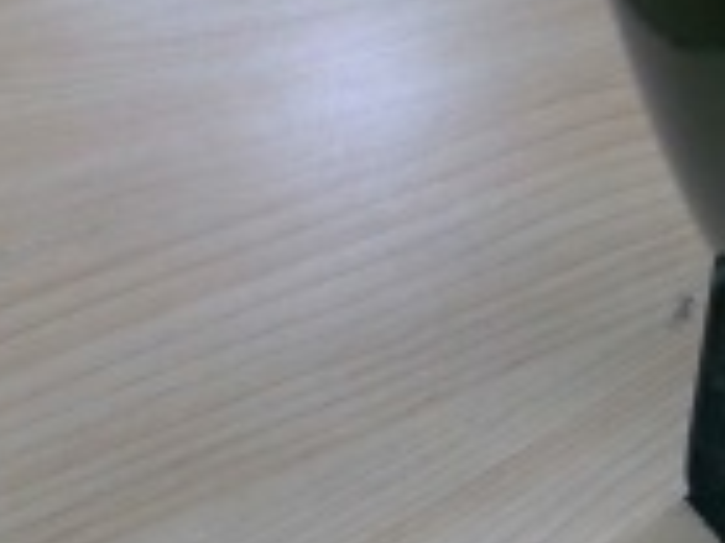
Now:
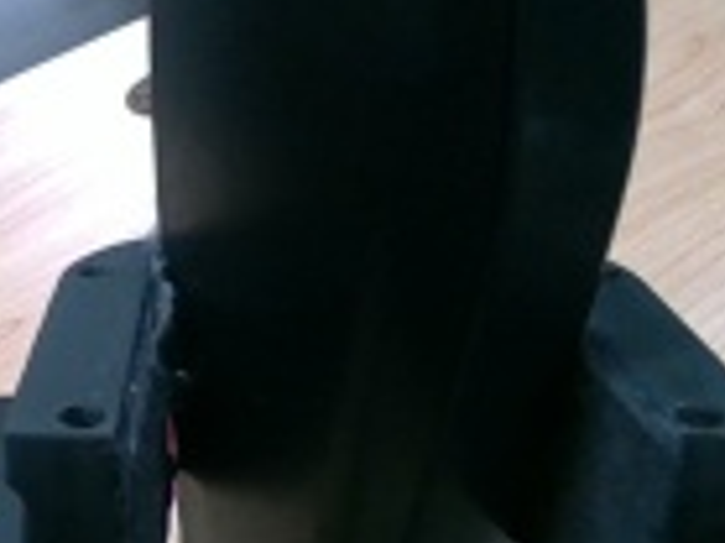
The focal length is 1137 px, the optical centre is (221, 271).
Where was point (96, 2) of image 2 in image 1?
out of view
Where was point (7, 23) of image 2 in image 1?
out of view
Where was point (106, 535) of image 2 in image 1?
on the gripper
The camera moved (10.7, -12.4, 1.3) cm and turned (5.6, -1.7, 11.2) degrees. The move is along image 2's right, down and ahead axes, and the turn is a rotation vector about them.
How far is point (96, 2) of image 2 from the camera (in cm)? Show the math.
Match in image 1: out of view, so can't triangulate
Depth by eye: about 207.1 cm
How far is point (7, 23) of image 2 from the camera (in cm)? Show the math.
Match in image 1: out of view, so can't triangulate
Depth by eye: about 206.5 cm
